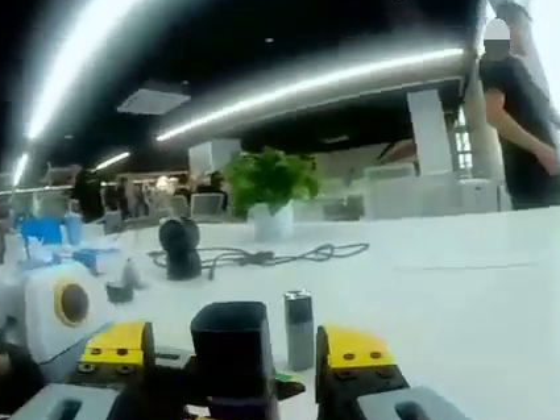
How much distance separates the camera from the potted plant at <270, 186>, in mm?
I'd say 870 mm.
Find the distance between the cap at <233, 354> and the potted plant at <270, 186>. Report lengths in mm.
The distance is about 793 mm.
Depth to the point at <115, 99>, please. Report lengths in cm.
Roughly 323.6 cm.
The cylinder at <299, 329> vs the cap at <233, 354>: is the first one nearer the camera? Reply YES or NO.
NO
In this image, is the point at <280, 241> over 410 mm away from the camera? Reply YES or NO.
YES
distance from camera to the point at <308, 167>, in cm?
That's 91.9 cm.
